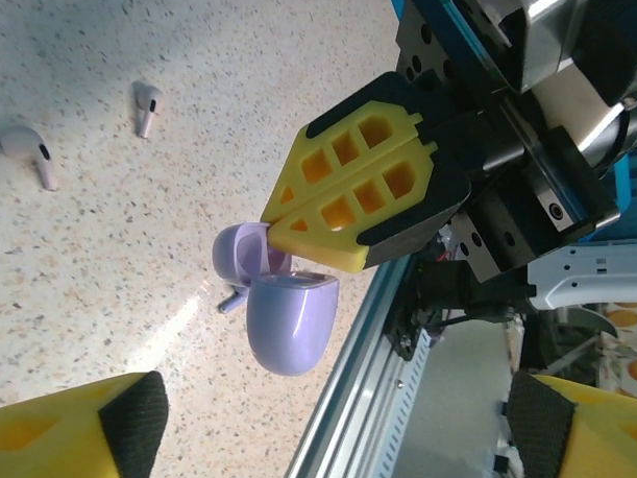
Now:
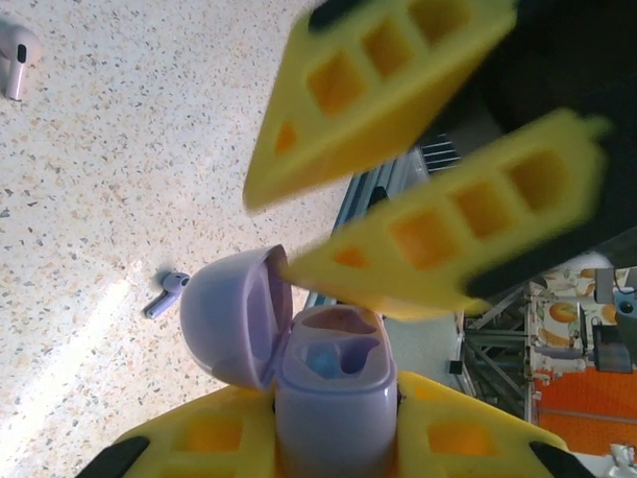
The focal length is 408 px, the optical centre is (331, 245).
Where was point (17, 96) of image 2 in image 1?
[145, 135]
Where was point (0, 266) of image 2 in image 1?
[123, 258]
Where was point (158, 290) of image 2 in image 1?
[231, 291]
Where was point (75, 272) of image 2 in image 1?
[171, 269]
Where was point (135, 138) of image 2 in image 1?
[221, 168]
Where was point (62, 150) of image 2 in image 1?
[170, 175]
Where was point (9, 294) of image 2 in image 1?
[127, 279]
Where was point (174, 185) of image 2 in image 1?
[248, 206]
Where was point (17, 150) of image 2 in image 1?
[141, 174]
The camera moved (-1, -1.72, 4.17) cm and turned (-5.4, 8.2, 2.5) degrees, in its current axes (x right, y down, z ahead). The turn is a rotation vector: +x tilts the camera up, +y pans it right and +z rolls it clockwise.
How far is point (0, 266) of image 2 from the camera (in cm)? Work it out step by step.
Same point in image 1: (123, 258)
Lens distortion: small
Corrected for the turn = (123, 258) rotated by (5.4, -8.2, -2.5) degrees = (43, 230)
Disparity in x = 43 - 0 = 43 px
Pixels from centre = 43 - 331 = -288 px
Depth = (focal length * move right - pixels from centre * move ahead) / disparity = (408 * (-1) - (-288) * 4.17) / 43 = (-408 - (-1200.96)) / 43 = 792.96 / 43 = 18.4 cm
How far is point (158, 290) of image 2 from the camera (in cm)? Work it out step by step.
Same point in image 1: (231, 291)
Lens distortion: small
Corrected for the turn = (231, 291) rotated by (5.4, -8.2, -2.5) degrees = (169, 259)
Disparity in y = 259 - 290 = -31 px
Pixels from centre = 259 - 245 = 14 px
Depth = (focal length * move down - pixels from centre * move ahead) / disparity = (408 * (-1.72) - 14 * 4.17) / (-31) = (-701.76 - 58.38) / (-31) = -760.14 / (-31) = 24.5 cm
